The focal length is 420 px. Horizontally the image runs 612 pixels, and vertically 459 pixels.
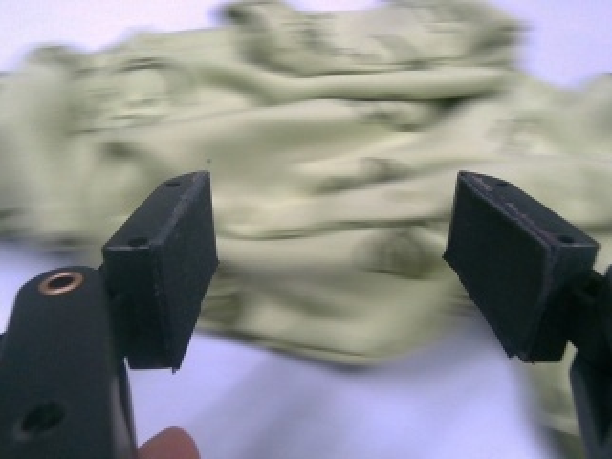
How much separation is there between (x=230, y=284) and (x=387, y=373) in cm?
5.9

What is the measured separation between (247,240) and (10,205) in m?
0.08

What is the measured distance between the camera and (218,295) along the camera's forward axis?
0.14 metres

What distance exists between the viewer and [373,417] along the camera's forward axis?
0.408 feet

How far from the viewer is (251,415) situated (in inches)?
4.74

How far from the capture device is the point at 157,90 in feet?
0.63

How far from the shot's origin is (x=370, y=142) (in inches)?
7.29

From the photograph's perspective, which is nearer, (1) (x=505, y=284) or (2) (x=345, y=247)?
(1) (x=505, y=284)

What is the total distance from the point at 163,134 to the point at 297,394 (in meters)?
0.11

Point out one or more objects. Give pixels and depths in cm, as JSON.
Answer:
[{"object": "blurred garment", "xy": [337, 144], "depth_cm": 18.1}]

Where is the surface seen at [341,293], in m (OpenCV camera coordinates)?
(0.012, 0.021, 0.138)

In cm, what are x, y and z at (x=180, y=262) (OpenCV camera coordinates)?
(-2.5, 0.7, 8.4)

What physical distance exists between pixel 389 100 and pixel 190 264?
0.14 metres

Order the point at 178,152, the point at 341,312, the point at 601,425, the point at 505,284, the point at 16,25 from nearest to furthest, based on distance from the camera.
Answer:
the point at 601,425 < the point at 505,284 < the point at 341,312 < the point at 178,152 < the point at 16,25

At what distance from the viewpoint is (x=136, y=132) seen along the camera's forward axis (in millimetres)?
170

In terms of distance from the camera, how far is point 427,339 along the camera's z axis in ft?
0.46

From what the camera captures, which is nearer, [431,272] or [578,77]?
[431,272]

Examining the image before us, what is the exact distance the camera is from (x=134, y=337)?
0.08m
